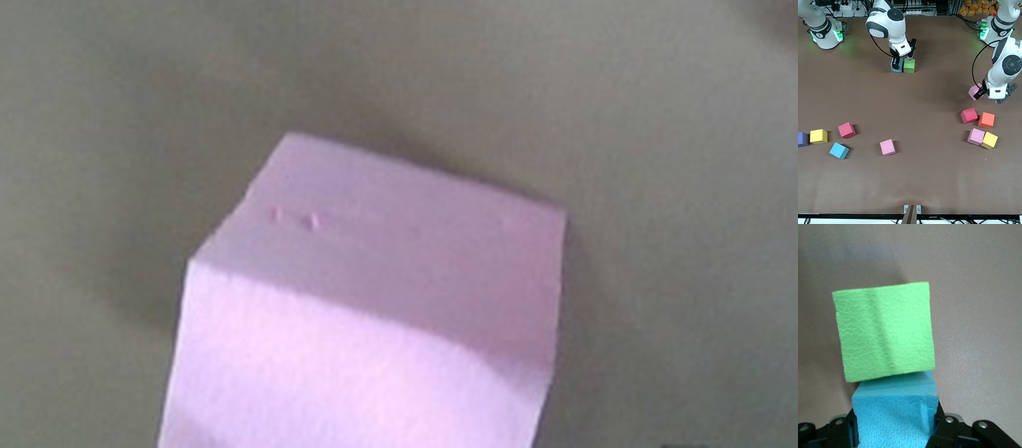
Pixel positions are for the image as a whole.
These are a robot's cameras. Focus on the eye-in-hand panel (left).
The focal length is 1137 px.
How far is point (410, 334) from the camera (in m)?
0.176
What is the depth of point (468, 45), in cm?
22.8
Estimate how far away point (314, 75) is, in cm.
23.6
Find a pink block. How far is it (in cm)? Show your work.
Location: (364, 428)
Endpoints: (179, 337), (531, 444)
Size in the image = sqrt((531 - 179)^2 + (444 - 337)^2) = 368 px
Physical size: about 5.8 cm
Depth = focal length * physical size / size in the image = 1137 * 5.8 / 368 = 17.9 cm
